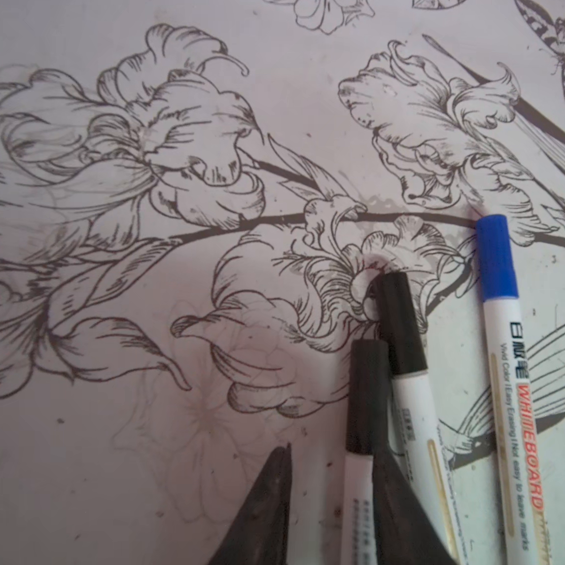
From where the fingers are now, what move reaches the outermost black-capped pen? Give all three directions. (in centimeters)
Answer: 1.1 to the right, 0.5 up, 2.0 forward
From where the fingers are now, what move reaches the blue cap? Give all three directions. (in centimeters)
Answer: 7.0 to the right, 3.3 up, 6.4 forward
